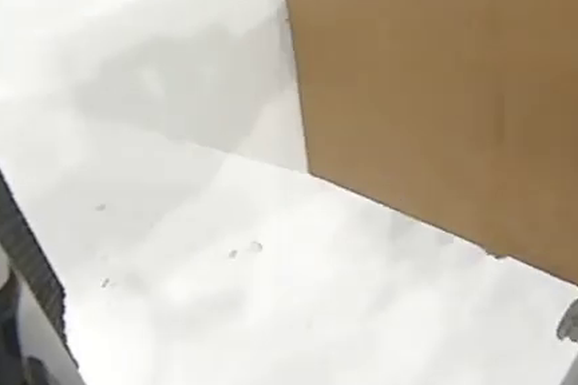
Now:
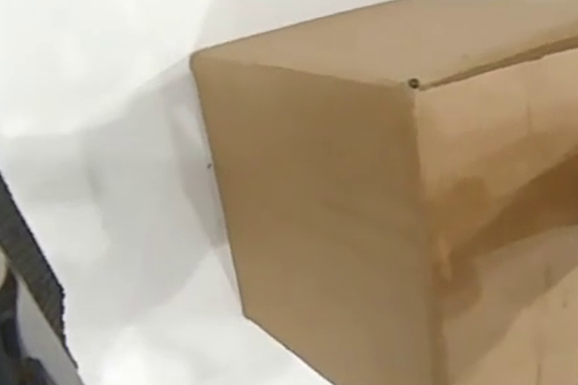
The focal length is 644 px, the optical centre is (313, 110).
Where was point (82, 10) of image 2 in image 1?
out of view
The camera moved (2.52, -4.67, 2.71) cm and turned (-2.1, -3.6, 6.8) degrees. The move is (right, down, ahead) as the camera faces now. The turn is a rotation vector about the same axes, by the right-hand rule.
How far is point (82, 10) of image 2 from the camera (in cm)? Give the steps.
Match in image 1: out of view, so can't triangulate
Depth by eye: about 14.8 cm
